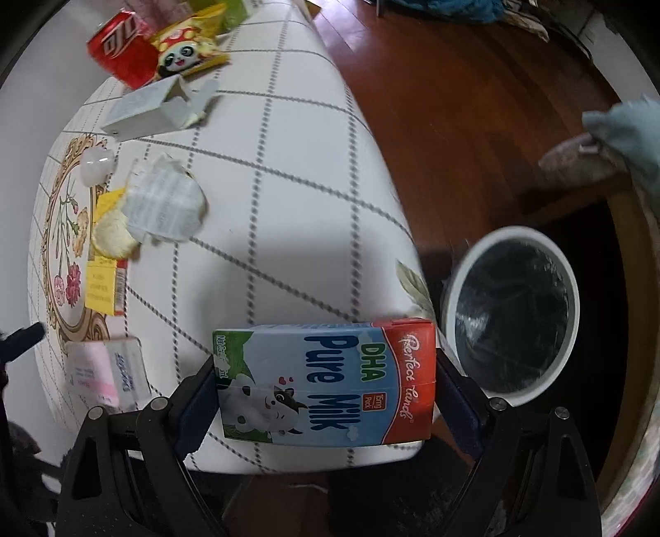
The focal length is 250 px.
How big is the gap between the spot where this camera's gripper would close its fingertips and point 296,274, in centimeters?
4.4

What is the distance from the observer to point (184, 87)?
12.9 centimetres

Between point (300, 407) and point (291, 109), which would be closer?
point (300, 407)

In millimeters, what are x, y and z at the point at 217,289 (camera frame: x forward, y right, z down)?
(137, -63, 5)

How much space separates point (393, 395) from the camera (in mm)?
86

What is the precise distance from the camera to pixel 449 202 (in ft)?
1.763

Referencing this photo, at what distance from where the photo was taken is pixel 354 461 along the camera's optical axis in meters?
0.122

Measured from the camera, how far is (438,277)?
534mm

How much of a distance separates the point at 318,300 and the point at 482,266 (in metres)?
0.375

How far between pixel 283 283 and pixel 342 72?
0.795 m

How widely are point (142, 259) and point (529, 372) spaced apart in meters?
0.495

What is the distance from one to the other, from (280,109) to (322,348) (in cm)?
14.9

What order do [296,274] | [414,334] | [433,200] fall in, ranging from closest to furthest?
1. [414,334]
2. [296,274]
3. [433,200]

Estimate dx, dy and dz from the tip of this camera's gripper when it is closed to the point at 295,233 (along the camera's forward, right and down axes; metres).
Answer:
(0.003, -0.018, -0.062)

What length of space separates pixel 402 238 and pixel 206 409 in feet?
0.399

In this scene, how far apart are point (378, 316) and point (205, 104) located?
0.609 feet

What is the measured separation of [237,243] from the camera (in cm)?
13.7

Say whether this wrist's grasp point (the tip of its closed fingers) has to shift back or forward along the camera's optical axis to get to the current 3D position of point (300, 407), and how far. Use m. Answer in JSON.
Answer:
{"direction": "back", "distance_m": 0.041}

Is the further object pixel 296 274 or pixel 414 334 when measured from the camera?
pixel 296 274

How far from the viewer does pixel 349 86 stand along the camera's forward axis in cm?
58.5

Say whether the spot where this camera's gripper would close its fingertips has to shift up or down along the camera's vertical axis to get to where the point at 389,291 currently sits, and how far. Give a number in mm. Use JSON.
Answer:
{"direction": "up", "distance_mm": 31}

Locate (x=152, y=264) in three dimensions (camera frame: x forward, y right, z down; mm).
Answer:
(146, -121, -12)

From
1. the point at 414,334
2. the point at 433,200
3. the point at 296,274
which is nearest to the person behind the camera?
the point at 414,334

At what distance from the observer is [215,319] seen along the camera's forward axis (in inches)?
5.36

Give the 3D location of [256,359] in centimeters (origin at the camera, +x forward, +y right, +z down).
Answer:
(9.2, -2.7, 3.0)

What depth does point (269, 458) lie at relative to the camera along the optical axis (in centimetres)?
12.7
